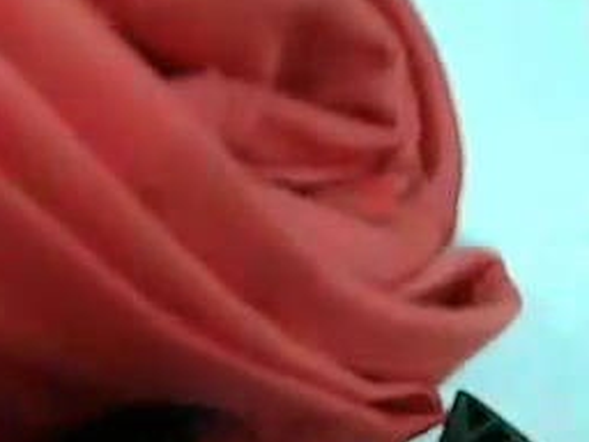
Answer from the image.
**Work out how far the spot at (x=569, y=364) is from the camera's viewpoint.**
138 mm

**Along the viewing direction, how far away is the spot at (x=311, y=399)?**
132 mm

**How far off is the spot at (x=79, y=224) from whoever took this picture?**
121 mm

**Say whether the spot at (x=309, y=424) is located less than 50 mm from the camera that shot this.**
No

